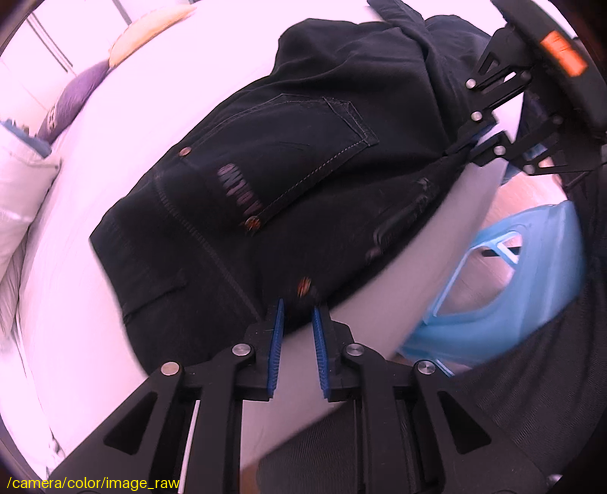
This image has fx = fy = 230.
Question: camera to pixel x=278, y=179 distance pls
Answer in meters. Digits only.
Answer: 0.137

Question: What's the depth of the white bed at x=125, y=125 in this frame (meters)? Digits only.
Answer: 0.275

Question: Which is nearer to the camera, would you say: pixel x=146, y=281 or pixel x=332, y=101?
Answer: pixel x=146, y=281

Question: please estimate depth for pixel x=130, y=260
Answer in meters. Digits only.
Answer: 0.129

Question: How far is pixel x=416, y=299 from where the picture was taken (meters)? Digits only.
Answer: 0.137

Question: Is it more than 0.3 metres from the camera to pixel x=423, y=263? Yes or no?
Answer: no

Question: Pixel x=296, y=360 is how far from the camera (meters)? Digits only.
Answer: 0.136

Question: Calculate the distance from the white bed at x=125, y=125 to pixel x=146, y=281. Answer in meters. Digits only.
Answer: 0.326

